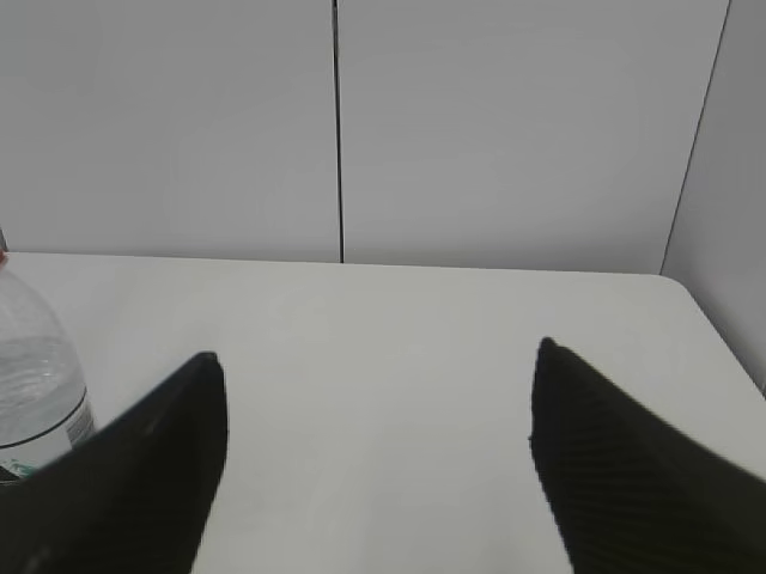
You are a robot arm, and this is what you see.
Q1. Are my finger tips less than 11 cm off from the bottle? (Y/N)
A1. N.

